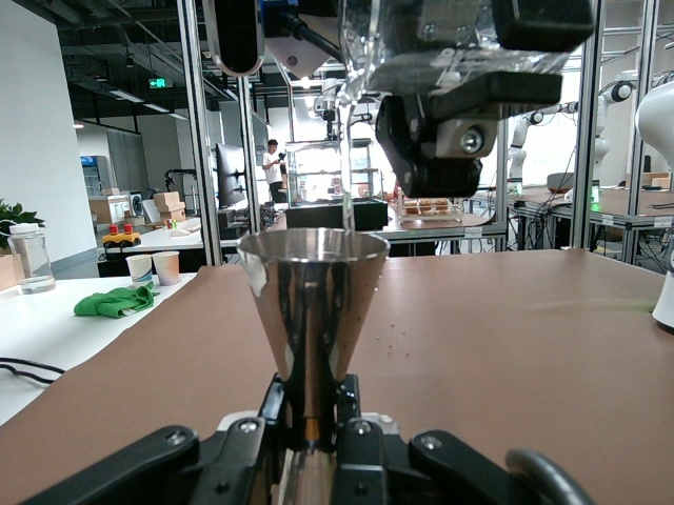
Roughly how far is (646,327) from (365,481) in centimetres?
77.0

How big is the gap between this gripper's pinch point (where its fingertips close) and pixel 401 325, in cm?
59.3

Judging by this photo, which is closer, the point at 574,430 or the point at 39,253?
the point at 574,430

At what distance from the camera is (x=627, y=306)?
2.532 feet

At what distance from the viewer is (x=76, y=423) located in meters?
0.487

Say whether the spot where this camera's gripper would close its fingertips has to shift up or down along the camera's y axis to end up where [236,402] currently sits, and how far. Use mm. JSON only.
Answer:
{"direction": "down", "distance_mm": 122}

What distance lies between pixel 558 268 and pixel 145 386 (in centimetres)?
99.4

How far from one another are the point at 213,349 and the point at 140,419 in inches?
7.66

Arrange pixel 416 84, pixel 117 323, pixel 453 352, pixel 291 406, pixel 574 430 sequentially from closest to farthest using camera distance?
pixel 291 406
pixel 416 84
pixel 574 430
pixel 453 352
pixel 117 323

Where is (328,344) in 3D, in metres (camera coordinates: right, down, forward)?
(-0.003, 0.025, 0.116)

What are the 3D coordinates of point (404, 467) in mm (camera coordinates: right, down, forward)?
(17, 56, 109)

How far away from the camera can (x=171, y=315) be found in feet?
2.850

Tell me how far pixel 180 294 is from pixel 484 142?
972mm

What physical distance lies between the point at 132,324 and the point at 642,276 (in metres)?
1.166

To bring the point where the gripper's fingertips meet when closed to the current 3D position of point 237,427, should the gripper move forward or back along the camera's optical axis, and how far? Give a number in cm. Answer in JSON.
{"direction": "back", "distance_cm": 4.6}

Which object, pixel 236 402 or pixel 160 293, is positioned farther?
pixel 160 293

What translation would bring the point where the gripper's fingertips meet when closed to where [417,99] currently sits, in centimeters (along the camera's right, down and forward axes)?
(4.6, -13.6, 2.6)

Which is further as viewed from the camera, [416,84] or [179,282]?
[179,282]

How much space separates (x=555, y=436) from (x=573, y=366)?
0.173 meters

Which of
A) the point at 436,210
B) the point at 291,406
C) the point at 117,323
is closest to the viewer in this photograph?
the point at 291,406

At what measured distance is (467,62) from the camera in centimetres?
16.3

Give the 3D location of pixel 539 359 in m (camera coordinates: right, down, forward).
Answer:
(0.288, 0.148, 0.585)

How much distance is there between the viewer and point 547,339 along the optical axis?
0.652 metres

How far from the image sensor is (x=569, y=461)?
0.384 m

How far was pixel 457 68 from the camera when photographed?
0.167m

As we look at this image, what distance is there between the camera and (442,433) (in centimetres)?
11.3

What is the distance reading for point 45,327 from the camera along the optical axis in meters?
0.861
